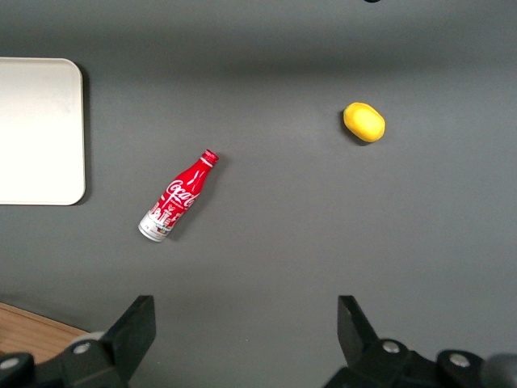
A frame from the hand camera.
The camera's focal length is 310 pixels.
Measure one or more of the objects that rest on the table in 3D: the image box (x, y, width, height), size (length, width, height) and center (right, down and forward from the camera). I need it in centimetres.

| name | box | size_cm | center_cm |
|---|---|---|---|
| yellow lemon | [343, 102, 42, 40] | [7.8, 5.3, 4.3] | [19.1, -13.0, 56.6] |
| red coca-cola bottle | [138, 150, 81, 92] | [19.5, 5.2, 3.7] | [-14.2, 0.2, 57.7] |

